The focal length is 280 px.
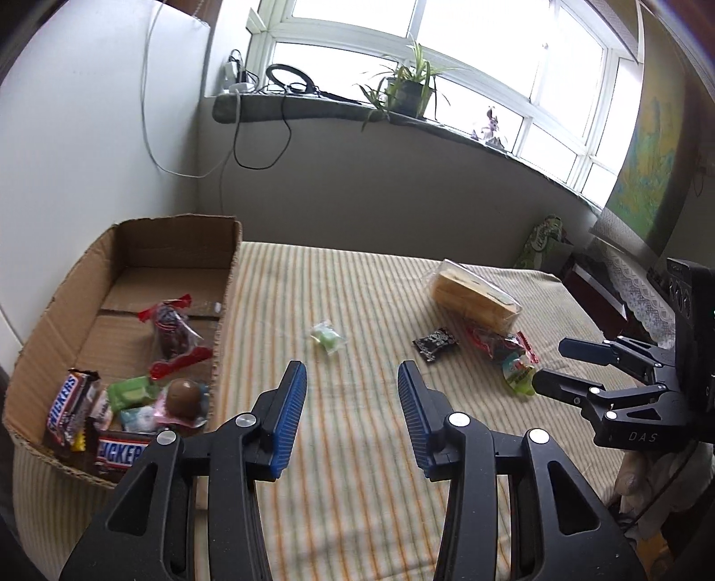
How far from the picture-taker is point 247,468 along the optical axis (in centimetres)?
6.1

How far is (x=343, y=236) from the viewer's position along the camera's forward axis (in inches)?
30.56

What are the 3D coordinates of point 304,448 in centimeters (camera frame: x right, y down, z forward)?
(-3.3, 10.4, 16.7)

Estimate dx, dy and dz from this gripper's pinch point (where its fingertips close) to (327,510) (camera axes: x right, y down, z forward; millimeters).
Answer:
(-15, 101, 5)

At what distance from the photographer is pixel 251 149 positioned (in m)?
0.579

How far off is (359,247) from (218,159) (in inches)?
18.65

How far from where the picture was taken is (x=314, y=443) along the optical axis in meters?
0.172

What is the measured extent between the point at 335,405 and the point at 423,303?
174 millimetres

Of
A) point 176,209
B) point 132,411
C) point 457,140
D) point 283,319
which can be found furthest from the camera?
point 457,140

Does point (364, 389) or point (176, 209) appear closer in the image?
point (364, 389)

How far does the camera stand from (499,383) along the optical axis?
24.8 centimetres

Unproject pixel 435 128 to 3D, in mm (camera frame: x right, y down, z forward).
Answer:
(221, -449, 612)

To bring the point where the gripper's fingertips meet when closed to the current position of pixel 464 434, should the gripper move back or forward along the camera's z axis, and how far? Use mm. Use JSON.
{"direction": "back", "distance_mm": 63}

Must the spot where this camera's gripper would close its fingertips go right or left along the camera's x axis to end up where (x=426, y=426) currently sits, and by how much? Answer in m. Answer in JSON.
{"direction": "right", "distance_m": 0.023}

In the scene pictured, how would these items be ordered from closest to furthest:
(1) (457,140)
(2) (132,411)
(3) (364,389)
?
(2) (132,411) < (3) (364,389) < (1) (457,140)

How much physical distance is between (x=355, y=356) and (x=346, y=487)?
11.8 cm

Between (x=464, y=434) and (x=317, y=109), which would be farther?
(x=317, y=109)

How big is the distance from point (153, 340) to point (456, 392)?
11.04 inches

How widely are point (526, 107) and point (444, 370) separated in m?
1.862

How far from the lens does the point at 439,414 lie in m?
0.081

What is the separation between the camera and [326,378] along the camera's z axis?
220 millimetres

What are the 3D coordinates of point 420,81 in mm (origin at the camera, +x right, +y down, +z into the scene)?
(182, -575, 549)

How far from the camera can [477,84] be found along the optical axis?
1089 mm

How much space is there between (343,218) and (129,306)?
611 millimetres

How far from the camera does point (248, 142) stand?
0.566m

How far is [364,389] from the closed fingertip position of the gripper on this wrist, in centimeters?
9.8

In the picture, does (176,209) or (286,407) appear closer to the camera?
(286,407)
